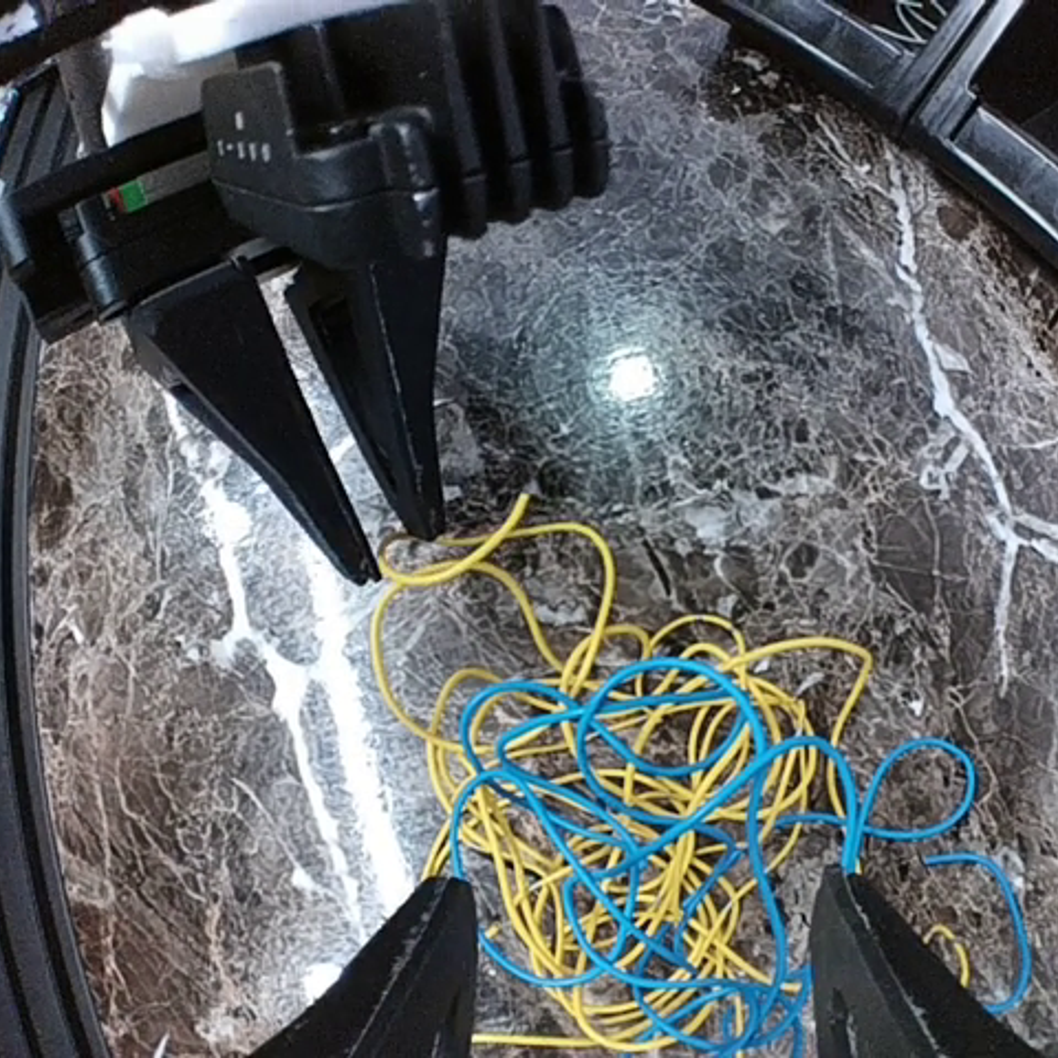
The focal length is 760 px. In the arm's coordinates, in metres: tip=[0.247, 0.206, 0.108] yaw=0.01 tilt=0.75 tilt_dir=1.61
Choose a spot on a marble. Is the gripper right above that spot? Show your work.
Marble: pixel (776, 362)
Where the gripper would land: (654, 846)
Offset right in the picture ≈ 0.037 m
Offset up in the picture ≈ 0.139 m
Picture right, in the arm's axes = (cos(yaw), sin(yaw)) = (cos(0.01), sin(0.01)) = (1.000, 0.010)
Picture up, in the arm's axes = (-sin(yaw), cos(yaw)) = (-0.010, 1.000)
Move = offset right × picture right + offset up × picture up = 0.037 × (1.000, 0.010) + 0.139 × (-0.010, 1.000) = (0.036, 0.139) m
New position = tip + move = (0.247, 0.206) + (0.036, 0.139) = (0.283, 0.345) m
Distance to move = √(0.036² + 0.139²) = 0.144 m
Lined up (within 0.02 m)? 0.144 ≥ 0.02, so no
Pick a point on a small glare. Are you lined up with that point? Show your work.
Small glare: pixel (629, 369)
Where the gripper would land: (654, 846)
Offset right in the picture ≈ -0.008 m
Offset up in the picture ≈ 0.137 m
Picture right, in the arm's axes = (cos(yaw), sin(yaw)) = (cos(0.01), sin(0.01)) = (1.000, 0.010)
Picture up, in the arm's axes = (-sin(yaw), cos(yaw)) = (-0.010, 1.000)
Move = offset right × picture right + offset up × picture up = -0.008 × (1.000, 0.010) + 0.137 × (-0.010, 1.000) = (-0.009, 0.137) m
New position = tip + move = (0.247, 0.206) + (-0.009, 0.137) = (0.238, 0.343) m
Distance to move = √((-0.009)² + 0.137²) = 0.137 m
Lined up (within 0.02 m)? 0.137 ≥ 0.02, so no
